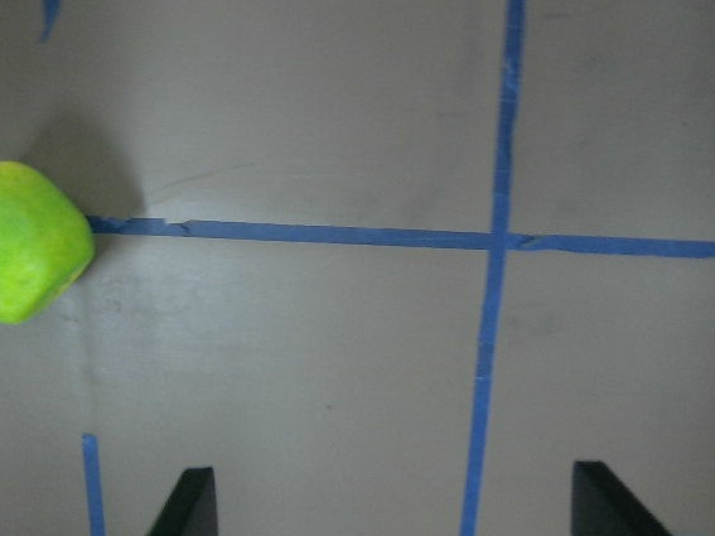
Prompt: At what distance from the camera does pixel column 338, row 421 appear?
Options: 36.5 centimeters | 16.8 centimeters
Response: 36.5 centimeters

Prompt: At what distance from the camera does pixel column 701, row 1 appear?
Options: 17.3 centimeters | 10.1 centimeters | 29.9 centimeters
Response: 29.9 centimeters

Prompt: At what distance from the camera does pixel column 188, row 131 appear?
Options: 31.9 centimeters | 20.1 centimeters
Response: 31.9 centimeters

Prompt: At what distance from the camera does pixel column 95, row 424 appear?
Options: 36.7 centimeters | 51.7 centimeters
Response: 36.7 centimeters

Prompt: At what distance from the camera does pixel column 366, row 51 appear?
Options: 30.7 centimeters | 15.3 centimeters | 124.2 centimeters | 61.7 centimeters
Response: 30.7 centimeters

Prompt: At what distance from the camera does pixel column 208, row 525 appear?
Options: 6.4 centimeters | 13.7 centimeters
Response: 13.7 centimeters

